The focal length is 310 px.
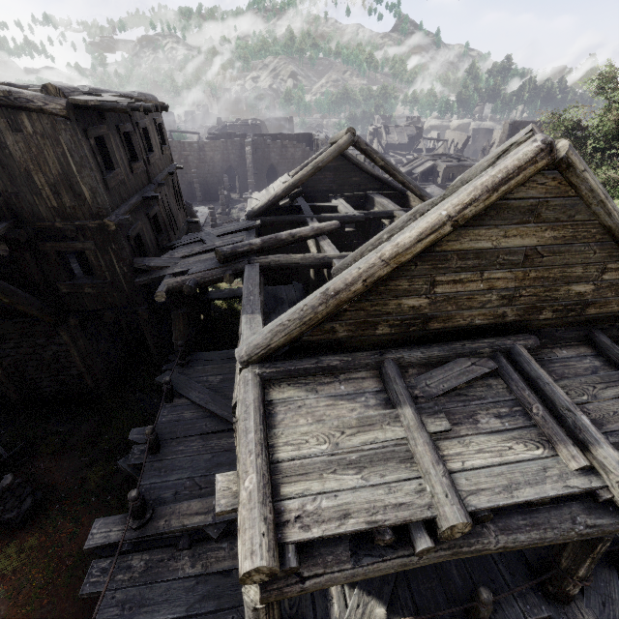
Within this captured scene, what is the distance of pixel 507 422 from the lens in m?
4.39

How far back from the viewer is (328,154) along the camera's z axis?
12016mm

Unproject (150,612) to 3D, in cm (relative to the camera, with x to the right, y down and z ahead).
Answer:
(-248, 473, 482)

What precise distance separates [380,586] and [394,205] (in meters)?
13.8

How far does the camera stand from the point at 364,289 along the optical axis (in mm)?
4500

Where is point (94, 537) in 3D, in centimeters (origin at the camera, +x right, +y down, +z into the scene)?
(-392, 415, 564)

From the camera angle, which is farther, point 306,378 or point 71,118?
point 71,118

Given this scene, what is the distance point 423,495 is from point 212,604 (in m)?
3.99

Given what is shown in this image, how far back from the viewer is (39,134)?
23.6 ft

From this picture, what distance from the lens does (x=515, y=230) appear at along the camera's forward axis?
4.51 m

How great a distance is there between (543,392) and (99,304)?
11.2 metres

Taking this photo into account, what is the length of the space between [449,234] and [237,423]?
397 cm

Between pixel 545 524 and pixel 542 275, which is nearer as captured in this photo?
pixel 545 524

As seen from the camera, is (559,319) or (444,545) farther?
(559,319)

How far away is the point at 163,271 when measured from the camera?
364 inches

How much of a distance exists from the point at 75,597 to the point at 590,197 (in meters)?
11.5

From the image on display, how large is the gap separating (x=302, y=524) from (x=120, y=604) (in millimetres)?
3989

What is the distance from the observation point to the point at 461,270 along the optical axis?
4.73 metres

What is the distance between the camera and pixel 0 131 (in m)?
7.07

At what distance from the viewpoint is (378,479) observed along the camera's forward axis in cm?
381

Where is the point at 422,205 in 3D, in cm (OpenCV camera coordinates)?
(202, -186, 554)

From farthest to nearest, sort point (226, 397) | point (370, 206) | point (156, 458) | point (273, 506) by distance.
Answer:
1. point (370, 206)
2. point (226, 397)
3. point (156, 458)
4. point (273, 506)

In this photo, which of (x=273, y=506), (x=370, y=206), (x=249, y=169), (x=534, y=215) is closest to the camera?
(x=273, y=506)
